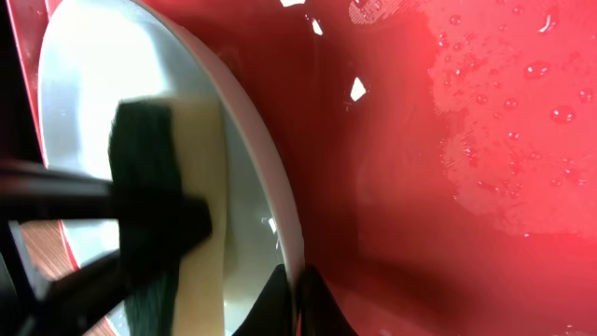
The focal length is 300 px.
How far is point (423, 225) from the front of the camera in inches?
3.09

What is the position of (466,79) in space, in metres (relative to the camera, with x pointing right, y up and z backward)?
(0.037, 0.019, -0.065)

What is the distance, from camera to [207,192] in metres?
0.10

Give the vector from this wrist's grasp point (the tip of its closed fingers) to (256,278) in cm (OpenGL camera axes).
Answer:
(-1.5, -0.8, -2.2)

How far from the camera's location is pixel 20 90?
201 mm

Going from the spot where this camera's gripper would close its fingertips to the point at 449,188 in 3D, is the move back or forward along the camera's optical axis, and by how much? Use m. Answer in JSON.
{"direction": "back", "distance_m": 0.022}

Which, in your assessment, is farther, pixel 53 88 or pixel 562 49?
pixel 53 88

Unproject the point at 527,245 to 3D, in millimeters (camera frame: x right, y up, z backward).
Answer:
(51, -17, -66)

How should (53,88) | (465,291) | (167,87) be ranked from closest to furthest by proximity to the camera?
(465,291) → (167,87) → (53,88)

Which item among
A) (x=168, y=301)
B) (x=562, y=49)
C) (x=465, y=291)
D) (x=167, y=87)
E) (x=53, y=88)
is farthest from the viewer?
(x=53, y=88)

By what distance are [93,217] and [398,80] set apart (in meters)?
0.09

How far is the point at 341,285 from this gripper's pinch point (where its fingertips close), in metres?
0.02

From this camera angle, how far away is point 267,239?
0.11 meters

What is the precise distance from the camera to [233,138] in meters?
0.11

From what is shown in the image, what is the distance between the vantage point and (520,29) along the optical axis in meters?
0.06

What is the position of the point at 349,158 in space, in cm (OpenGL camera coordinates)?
(1.5, 0.2, -8.6)

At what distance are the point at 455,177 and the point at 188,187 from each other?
79mm

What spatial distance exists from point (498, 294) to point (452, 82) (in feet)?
0.17

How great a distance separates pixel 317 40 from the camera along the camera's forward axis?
0.273ft

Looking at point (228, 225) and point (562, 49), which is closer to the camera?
point (562, 49)

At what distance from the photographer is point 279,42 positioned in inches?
3.57

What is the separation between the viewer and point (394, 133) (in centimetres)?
7.7

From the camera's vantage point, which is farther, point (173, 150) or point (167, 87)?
point (167, 87)

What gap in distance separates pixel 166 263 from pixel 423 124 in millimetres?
89

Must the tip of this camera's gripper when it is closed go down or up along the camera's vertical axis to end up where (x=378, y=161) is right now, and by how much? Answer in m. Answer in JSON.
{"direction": "up", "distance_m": 0.036}

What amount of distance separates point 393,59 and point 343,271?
0.212 ft
